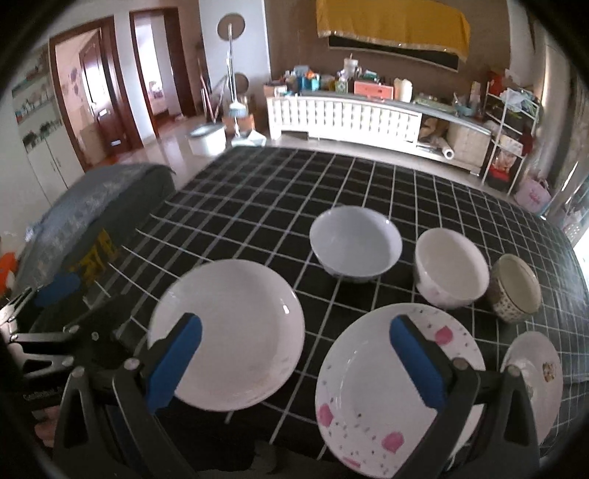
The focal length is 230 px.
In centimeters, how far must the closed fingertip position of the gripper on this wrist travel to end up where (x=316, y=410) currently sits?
10.4

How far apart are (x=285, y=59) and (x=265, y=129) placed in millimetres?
693

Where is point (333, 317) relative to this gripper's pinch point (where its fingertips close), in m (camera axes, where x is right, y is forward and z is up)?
(0.043, 0.121, -0.042)

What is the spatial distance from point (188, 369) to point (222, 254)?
0.175m

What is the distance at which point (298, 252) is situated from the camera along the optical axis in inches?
12.55

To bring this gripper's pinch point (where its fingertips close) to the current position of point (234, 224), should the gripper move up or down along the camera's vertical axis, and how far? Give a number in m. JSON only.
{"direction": "up", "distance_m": 0.079}

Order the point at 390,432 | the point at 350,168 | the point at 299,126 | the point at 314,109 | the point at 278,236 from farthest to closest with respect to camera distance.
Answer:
1. the point at 299,126
2. the point at 314,109
3. the point at 350,168
4. the point at 278,236
5. the point at 390,432

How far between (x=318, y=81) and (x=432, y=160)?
1.038 meters

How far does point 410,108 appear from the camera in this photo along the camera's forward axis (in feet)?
3.759

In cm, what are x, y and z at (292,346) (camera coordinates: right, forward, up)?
(-0.4, 20.7, -9.4)

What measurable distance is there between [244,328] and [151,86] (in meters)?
4.934

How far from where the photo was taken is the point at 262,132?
1.766m

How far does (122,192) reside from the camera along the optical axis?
52.3cm

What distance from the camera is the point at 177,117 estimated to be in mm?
2830

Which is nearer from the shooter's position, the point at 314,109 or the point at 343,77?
the point at 343,77

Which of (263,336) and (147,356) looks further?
(263,336)

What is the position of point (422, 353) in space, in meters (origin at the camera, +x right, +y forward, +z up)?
(0.050, 0.072, -0.041)

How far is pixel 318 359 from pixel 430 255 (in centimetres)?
19.3

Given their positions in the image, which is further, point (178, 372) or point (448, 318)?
point (448, 318)

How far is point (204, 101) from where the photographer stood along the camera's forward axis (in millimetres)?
1669

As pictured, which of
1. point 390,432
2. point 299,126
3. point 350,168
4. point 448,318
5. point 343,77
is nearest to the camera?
point 390,432

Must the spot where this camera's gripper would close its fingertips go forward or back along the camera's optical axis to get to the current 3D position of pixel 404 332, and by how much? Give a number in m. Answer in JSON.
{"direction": "back", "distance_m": 0.041}

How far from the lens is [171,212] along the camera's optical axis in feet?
1.326

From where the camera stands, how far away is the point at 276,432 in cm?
16.5

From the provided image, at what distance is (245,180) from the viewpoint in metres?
0.456

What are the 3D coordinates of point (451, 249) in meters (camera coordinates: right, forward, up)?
(0.212, 0.254, 0.001)

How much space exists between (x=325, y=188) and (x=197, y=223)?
0.248m
